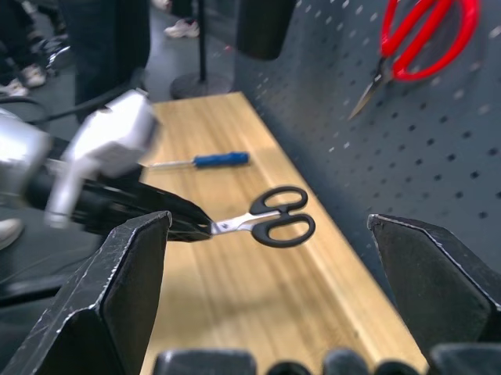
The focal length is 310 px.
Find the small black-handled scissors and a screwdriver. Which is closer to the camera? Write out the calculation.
Small black-handled scissors: pixel (261, 211), depth ≈ 29.8 cm
Screwdriver: pixel (230, 159), depth ≈ 48.1 cm
Depths: 29.8 < 48.1
Answer: small black-handled scissors
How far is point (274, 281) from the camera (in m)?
0.351
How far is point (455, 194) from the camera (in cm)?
27.7
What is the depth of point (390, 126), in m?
0.330
